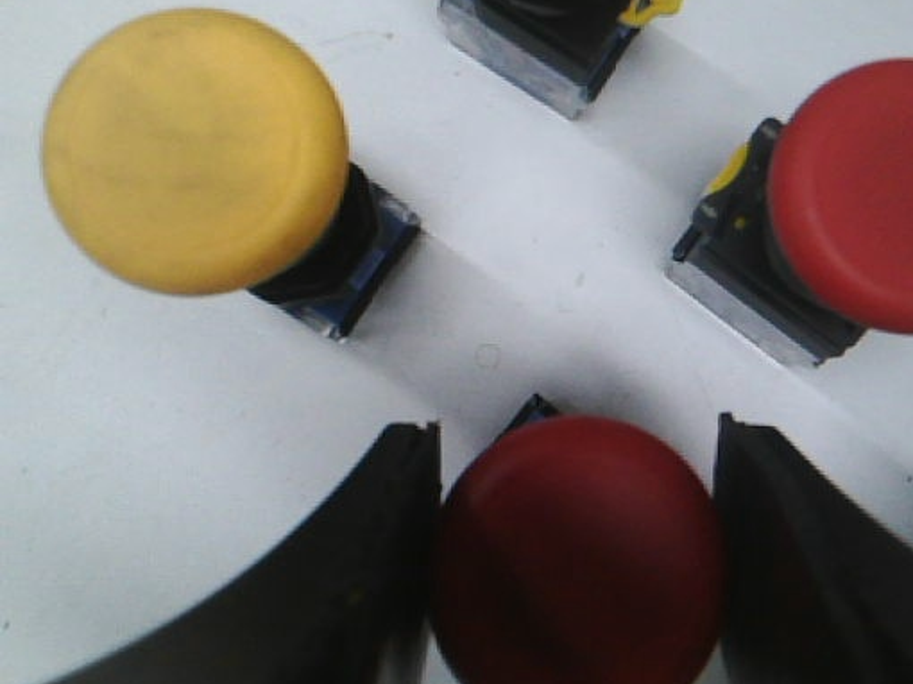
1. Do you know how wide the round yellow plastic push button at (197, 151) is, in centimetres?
3.7 centimetres
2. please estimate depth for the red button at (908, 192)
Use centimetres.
11.9 centimetres
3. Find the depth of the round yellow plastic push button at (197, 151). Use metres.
0.112 metres
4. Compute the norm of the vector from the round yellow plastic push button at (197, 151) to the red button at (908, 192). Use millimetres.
93 millimetres
